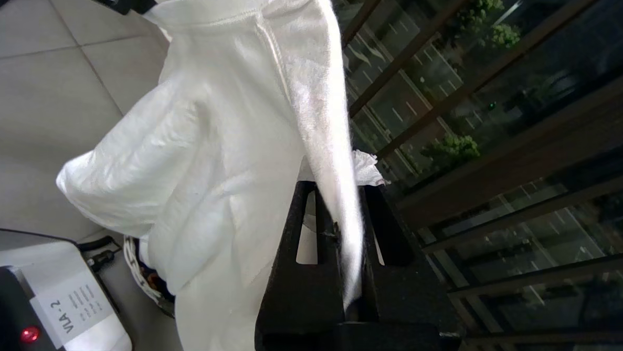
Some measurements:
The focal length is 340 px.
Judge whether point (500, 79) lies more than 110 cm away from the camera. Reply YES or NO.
NO

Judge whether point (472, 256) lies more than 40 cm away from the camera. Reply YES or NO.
YES

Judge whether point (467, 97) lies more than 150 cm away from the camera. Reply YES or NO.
NO

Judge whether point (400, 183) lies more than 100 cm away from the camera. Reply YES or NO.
NO

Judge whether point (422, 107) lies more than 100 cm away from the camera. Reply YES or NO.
NO

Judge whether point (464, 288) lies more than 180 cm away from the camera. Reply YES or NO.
NO

